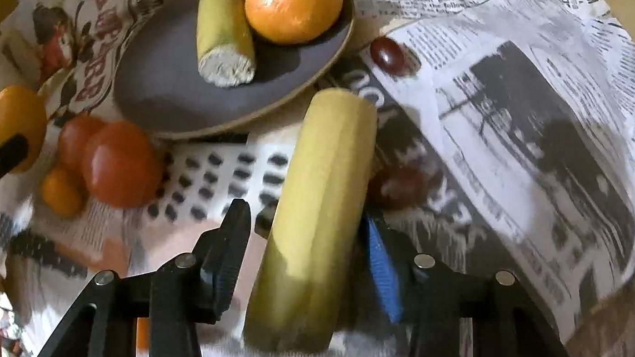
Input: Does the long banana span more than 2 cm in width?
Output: yes
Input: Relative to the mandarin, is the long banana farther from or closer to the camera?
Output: closer
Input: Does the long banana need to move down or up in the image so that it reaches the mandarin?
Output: up
